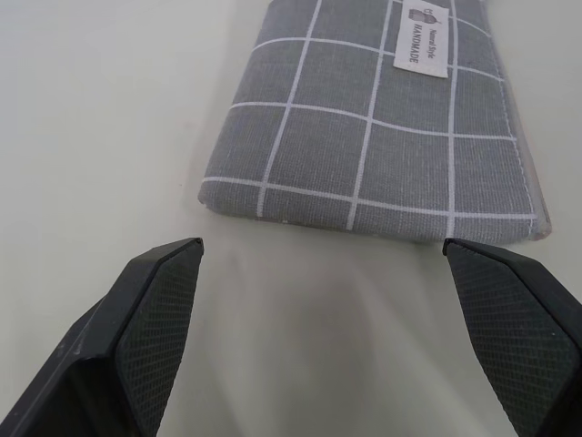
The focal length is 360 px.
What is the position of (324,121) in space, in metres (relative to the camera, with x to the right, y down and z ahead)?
(0.013, -0.038, 0.138)

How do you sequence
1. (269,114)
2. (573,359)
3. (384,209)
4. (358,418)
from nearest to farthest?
1. (573,359)
2. (358,418)
3. (384,209)
4. (269,114)

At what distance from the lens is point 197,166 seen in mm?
141

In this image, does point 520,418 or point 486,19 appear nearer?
point 520,418

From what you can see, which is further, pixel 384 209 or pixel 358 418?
pixel 384 209

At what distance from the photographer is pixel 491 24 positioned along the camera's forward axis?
19.0 centimetres

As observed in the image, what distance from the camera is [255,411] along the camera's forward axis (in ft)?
0.32

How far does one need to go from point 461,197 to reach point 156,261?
9.9cm

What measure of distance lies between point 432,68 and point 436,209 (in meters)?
0.07

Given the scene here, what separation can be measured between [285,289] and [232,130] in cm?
6.6

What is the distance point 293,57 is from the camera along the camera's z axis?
15.1cm

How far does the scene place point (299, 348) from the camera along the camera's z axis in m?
0.11

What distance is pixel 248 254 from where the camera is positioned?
0.400 ft

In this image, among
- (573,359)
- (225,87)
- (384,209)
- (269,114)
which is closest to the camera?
(573,359)

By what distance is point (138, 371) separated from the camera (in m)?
0.06

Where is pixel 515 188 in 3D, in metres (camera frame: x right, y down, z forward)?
(0.078, -0.011, 0.122)

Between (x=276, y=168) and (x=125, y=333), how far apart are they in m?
0.08

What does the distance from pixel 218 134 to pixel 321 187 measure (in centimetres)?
5.4

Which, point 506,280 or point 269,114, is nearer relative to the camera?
point 506,280

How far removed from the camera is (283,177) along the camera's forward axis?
0.13 m

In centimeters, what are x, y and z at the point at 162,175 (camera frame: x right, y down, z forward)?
(-5.0, -1.8, 14.0)

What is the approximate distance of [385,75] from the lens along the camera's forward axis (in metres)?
0.15
